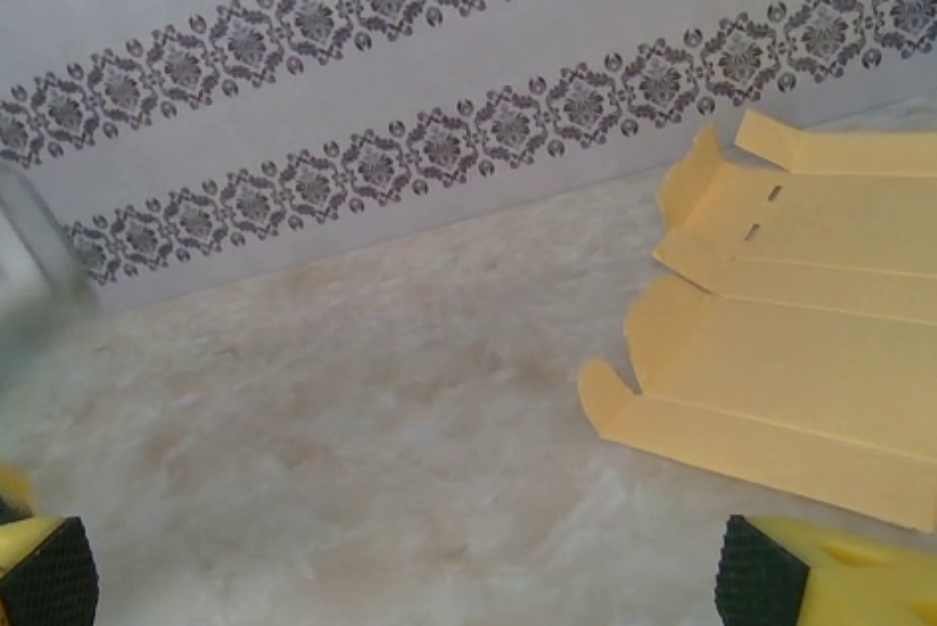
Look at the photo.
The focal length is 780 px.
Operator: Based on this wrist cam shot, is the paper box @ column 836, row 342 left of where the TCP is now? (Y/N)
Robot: N
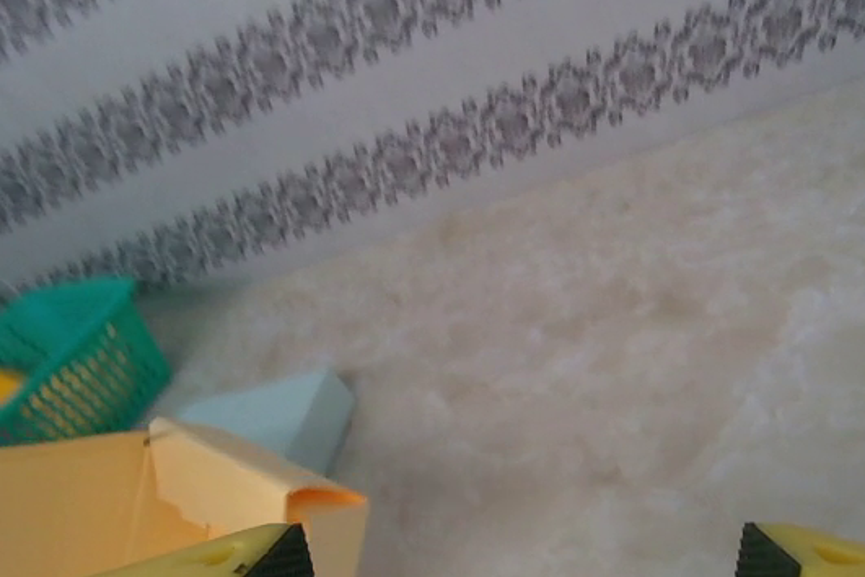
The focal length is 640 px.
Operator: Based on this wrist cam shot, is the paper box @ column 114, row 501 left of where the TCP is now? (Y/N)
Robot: Y
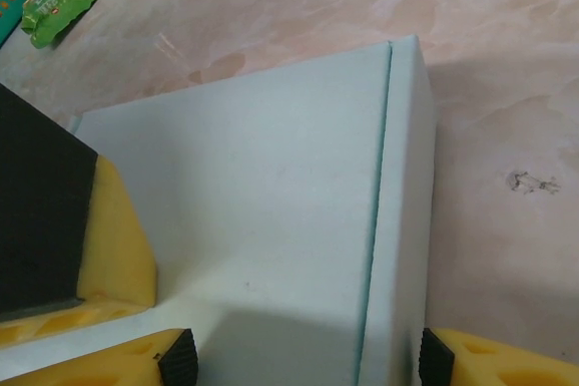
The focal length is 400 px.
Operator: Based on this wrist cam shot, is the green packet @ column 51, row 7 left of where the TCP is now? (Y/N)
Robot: Y
